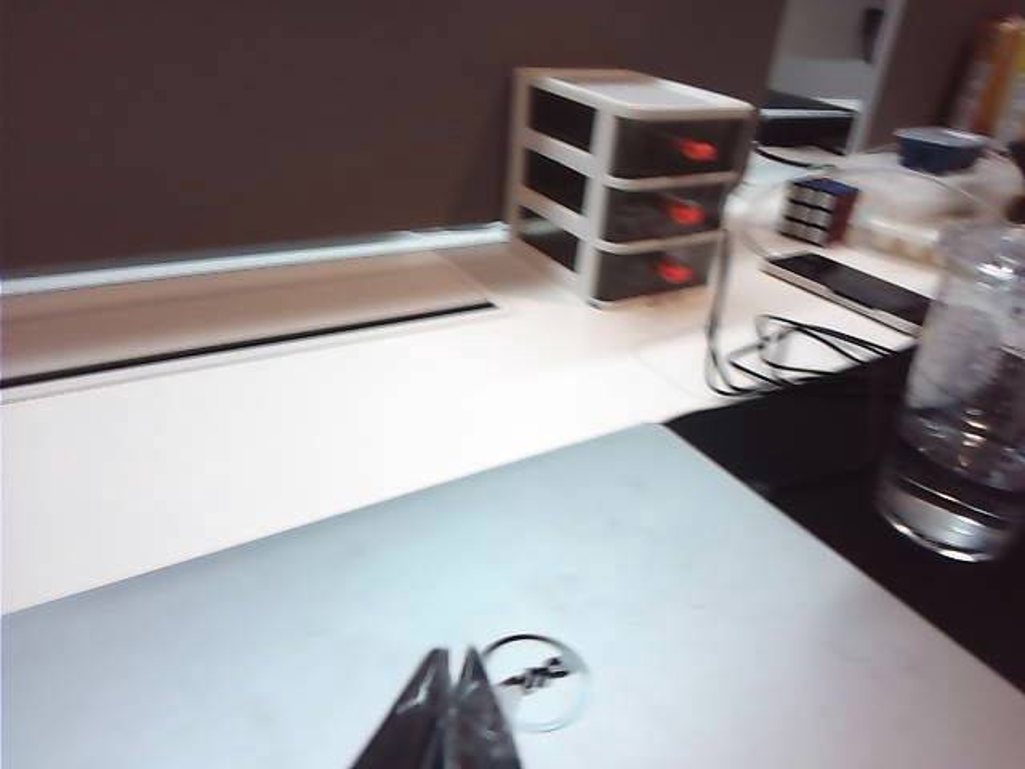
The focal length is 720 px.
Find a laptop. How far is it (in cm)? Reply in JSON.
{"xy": [639, 591], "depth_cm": 29.9}
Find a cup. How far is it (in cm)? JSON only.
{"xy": [963, 401], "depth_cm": 33.8}
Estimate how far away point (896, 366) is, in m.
0.545
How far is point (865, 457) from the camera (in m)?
0.427
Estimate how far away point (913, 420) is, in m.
0.365
